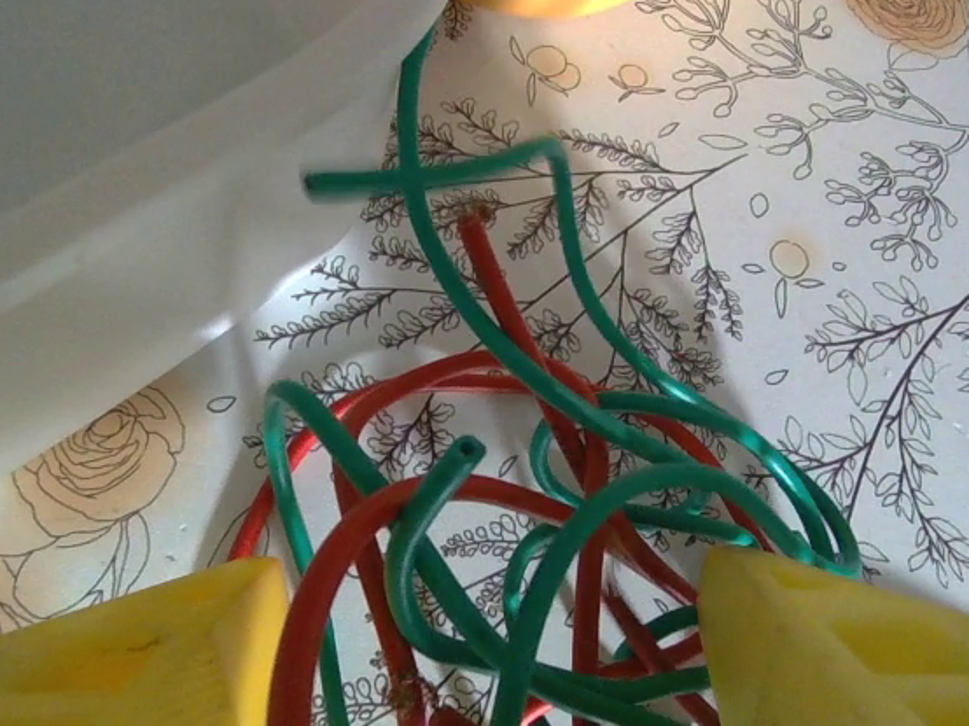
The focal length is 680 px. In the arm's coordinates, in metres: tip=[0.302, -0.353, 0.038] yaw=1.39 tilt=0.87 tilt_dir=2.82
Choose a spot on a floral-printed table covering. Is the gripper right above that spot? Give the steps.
Floral-printed table covering: pixel (798, 123)
Spot straight below the gripper: (493, 588)
Error right in the picture ≈ 0.079 m
Error up in the picture ≈ 0.104 m
Picture right, in the arm's axes = (cos(yaw), sin(yaw)) = (cos(1.39), sin(1.39)) = (0.180, 0.984)
Picture up, in the arm's axes = (-sin(yaw), cos(yaw)) = (-0.984, 0.180)
Move = error right × picture right + error up × picture up = 0.079 × (0.180, 0.984) + 0.104 × (-0.984, 0.180) = (-0.088, 0.096) m
New position = tip + move = (0.302, -0.353) + (-0.088, 0.096) = (0.214, -0.257) m
Distance to move = √((-0.088)² + 0.096²) = 0.130 m
Lined up (within 0.02 m)? 0.130 ≥ 0.02, so no
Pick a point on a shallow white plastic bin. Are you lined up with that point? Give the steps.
Shallow white plastic bin: pixel (130, 83)
Spot straight below the gripper: (493, 588)
Error right in the picture ≈ -0.068 m
Error up in the picture ≈ 0.094 m
Picture right, in the arm's axes = (cos(yaw), sin(yaw)) = (cos(1.39), sin(1.39)) = (0.180, 0.984)
Picture up, in the arm's axes = (-sin(yaw), cos(yaw)) = (-0.984, 0.180)
Move = error right × picture right + error up × picture up = -0.068 × (0.180, 0.984) + 0.094 × (-0.984, 0.180) = (-0.105, -0.050) m
New position = tip + move = (0.302, -0.353) + (-0.105, -0.050) = (0.197, -0.403) m
Distance to move = √((-0.105)² + (-0.050)²) = 0.116 m
Lined up (within 0.02 m)? 0.116 ≥ 0.02, so no
